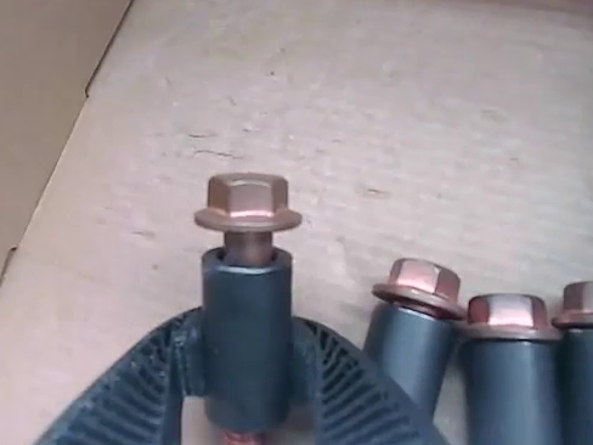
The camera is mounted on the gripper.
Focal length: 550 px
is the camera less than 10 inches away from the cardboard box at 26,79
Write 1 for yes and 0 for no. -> 1
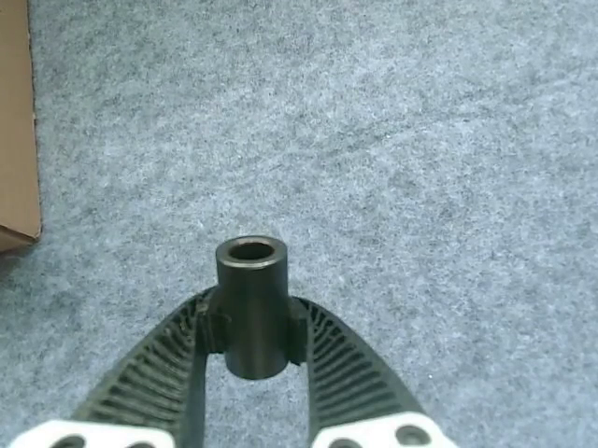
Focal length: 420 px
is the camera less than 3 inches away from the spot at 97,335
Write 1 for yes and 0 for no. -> 0
